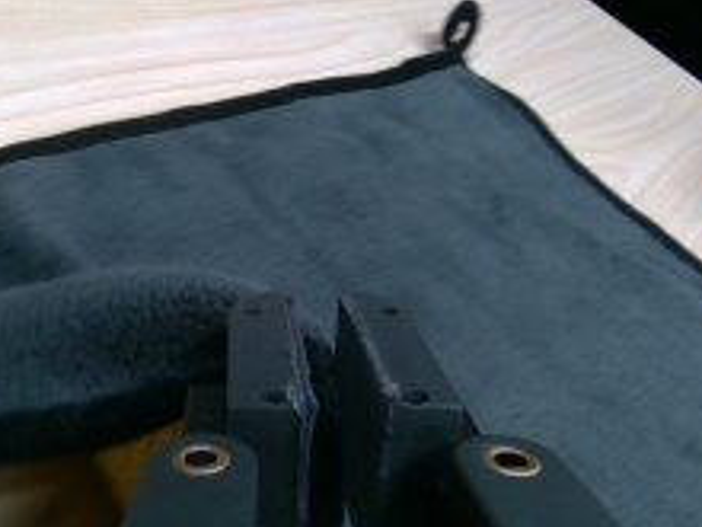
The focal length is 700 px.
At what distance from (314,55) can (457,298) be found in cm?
15.2

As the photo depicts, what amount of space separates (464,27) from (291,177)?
0.725ft

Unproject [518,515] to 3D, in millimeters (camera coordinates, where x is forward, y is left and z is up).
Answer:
(63, -15, -23)

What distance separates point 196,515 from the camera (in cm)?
5.9

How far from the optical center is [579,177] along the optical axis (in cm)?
35.8

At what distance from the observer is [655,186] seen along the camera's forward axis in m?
0.40

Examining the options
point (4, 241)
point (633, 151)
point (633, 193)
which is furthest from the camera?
point (633, 151)

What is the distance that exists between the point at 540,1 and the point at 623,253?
0.29m

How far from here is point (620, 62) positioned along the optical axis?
0.52 m

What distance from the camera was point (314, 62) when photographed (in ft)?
1.09

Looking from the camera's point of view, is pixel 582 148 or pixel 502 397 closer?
pixel 502 397

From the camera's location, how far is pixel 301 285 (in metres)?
0.22

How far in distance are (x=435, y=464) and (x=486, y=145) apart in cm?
27.9

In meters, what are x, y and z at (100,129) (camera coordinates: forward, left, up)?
(0.234, 0.087, 0.047)

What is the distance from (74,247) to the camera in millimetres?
190

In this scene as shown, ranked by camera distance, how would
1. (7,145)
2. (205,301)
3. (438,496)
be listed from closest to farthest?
1. (438,496)
2. (205,301)
3. (7,145)

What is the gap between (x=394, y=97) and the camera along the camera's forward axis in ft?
1.10

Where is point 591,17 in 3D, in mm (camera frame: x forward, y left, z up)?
(561, -178, 184)

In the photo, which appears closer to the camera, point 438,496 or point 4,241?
point 438,496

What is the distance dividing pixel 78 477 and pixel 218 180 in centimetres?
12.0

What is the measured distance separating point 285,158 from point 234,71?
0.06m

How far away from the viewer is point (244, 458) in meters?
0.07

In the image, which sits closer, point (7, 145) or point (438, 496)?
point (438, 496)
